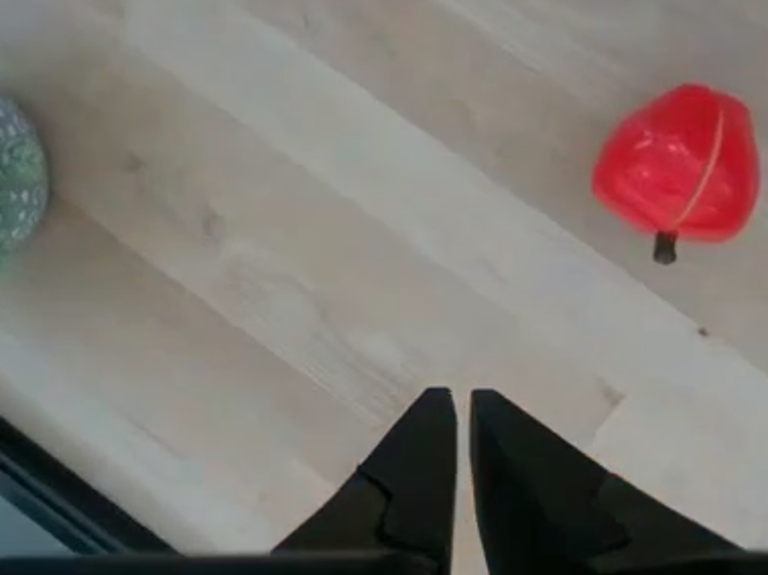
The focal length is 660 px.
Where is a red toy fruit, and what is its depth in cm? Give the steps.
Position in the image: (677, 173)
Opposite edges: (632, 222), (748, 114)
Size in pixels = sqrt((748 - 632)^2 + (222 - 114)^2) = 158 px
Real size: about 5.5 cm
Depth = focal length * real size / size in pixels = 660 * 5.5 / 158 = 23.0 cm
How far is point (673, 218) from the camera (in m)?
0.230
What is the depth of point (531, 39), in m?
0.270
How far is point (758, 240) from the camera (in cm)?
27.0
